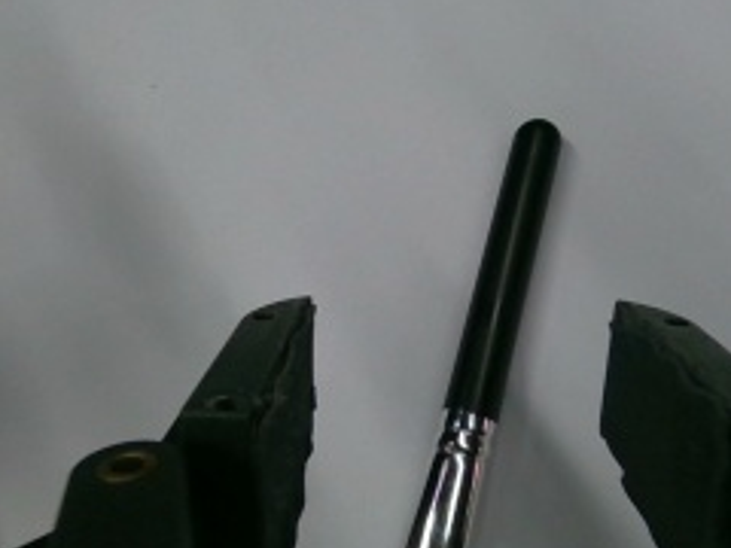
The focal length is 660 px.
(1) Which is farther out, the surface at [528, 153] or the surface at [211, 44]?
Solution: surface at [211, 44]
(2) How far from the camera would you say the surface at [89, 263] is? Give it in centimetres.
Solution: 18.5
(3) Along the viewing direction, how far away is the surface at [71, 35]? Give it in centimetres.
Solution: 22.2
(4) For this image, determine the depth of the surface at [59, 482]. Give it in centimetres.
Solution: 16.2
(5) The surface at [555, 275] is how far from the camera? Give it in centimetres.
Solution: 15.2
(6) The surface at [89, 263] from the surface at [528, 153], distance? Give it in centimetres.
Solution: 12.1
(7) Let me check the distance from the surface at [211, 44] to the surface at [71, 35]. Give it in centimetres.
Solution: 5.3
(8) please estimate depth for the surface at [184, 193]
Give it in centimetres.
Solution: 18.7
